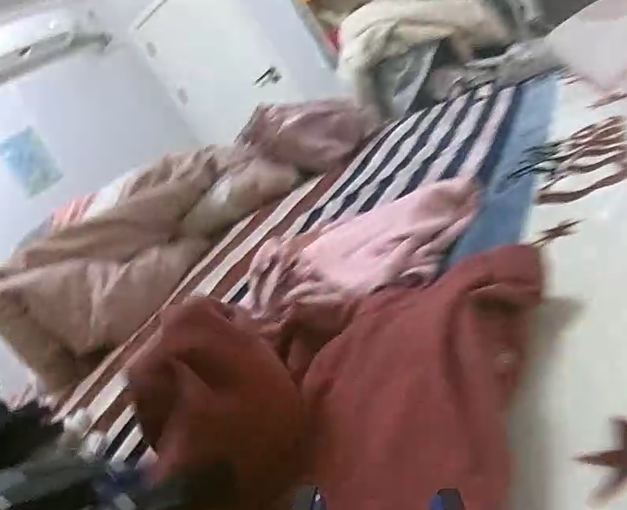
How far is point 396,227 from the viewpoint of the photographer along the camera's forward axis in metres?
0.47

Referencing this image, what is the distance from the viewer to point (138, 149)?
3.35m

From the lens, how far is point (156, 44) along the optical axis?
3.53 meters

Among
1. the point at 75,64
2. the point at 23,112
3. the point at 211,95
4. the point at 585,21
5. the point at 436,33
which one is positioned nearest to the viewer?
the point at 585,21

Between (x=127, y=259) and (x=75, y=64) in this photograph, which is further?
(x=75, y=64)

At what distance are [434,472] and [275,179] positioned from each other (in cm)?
104.4

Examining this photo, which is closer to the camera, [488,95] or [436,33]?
[488,95]

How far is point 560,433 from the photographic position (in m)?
0.20

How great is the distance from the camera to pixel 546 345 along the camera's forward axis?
262 mm

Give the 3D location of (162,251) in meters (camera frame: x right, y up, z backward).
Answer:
(-0.328, 0.020, -1.044)

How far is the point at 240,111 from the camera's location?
3.58 meters

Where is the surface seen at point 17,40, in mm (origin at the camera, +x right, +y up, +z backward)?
(-1951, 1548, -2606)

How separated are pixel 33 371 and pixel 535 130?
98.0 centimetres

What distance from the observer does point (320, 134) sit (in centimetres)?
116.7

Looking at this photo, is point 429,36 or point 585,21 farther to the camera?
point 429,36

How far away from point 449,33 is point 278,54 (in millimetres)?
1791

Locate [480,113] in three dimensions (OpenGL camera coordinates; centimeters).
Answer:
(33.3, 31.0, -95.6)

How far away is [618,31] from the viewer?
2.166 feet

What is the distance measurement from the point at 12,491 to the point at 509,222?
1.444ft

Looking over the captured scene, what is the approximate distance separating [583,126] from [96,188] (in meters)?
2.99

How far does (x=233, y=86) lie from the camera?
3492 mm

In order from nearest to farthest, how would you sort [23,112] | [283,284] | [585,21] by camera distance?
[283,284]
[585,21]
[23,112]

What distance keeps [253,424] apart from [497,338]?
140mm
